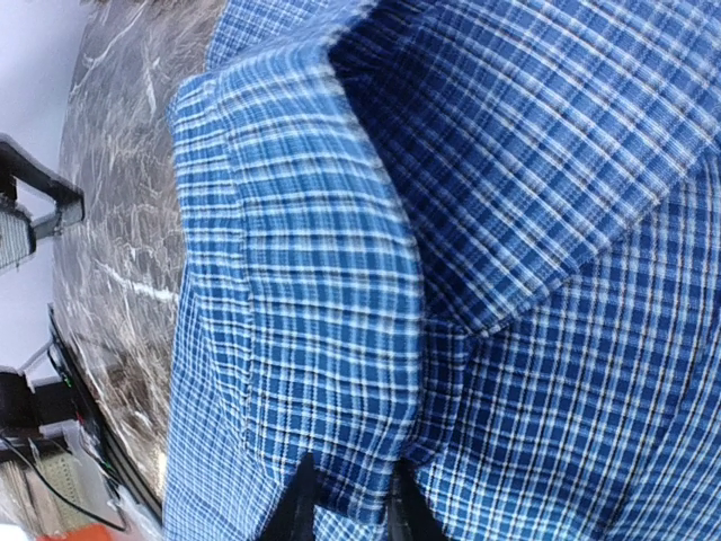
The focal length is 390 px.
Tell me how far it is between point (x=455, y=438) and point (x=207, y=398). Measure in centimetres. The distance is about 12.4 cm.
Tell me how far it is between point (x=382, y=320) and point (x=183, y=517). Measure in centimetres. The distance is about 22.6 cm.
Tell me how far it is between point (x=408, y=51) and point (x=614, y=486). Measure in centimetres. The distance is about 13.4 cm.
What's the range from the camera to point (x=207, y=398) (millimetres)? Approximately 174 mm.
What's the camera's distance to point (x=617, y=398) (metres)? Somewhere near 0.077 m.
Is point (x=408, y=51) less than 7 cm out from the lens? no
